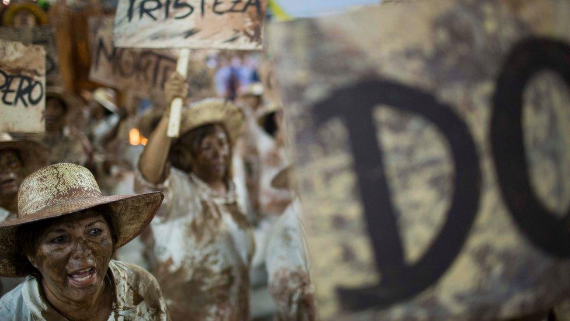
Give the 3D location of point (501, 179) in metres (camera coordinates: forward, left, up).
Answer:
(1.67, -0.67, -0.06)

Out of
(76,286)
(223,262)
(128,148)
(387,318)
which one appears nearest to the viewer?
(387,318)

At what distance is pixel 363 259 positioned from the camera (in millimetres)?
1600

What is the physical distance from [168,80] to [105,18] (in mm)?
1019

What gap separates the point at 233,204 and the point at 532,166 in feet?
6.99

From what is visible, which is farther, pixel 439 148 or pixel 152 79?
pixel 152 79

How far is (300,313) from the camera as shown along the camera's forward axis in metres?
3.29

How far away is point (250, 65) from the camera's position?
9992 millimetres

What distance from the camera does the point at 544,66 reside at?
1765 mm

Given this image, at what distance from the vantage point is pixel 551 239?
171 cm

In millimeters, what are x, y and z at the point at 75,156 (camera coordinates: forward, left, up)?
(4285, 1667, 28)

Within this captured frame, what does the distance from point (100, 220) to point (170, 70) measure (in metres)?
1.94

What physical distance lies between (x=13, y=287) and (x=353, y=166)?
2.09 m

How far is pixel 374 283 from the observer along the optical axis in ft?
5.22

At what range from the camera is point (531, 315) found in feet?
6.14

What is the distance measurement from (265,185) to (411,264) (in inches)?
166

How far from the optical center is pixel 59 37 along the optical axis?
380 centimetres

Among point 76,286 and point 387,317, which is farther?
point 76,286

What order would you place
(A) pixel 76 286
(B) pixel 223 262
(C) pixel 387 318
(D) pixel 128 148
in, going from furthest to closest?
(D) pixel 128 148, (B) pixel 223 262, (A) pixel 76 286, (C) pixel 387 318

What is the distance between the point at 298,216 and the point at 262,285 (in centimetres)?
158

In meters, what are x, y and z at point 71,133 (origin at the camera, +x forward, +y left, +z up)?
(4.62, 1.83, 0.24)

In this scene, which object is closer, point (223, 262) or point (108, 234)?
point (108, 234)

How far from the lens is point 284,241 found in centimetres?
348
